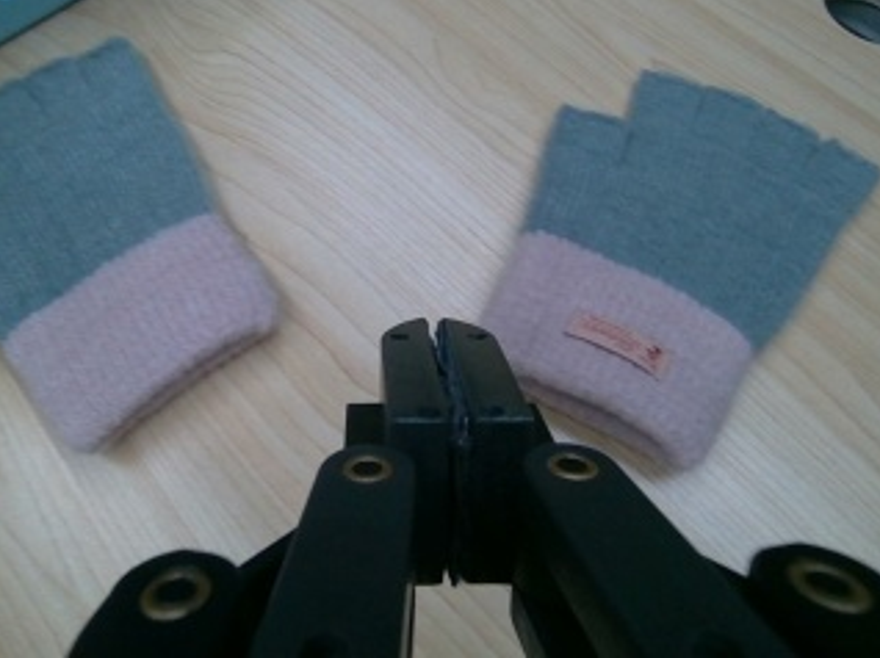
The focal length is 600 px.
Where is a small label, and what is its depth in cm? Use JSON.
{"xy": [590, 327], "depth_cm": 19.2}
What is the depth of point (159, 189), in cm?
22.9
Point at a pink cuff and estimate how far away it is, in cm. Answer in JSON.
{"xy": [626, 358], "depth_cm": 18.6}
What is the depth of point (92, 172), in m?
0.231
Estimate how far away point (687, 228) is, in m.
0.218
